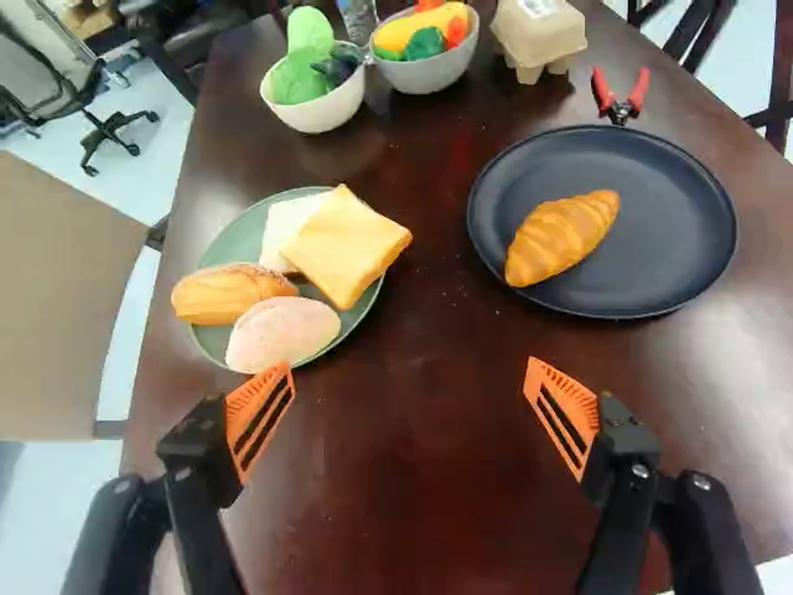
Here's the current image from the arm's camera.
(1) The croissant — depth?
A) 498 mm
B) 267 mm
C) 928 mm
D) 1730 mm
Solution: B
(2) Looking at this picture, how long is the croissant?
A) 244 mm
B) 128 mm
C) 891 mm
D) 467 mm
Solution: B
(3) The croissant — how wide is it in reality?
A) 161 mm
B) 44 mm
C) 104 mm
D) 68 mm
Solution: D
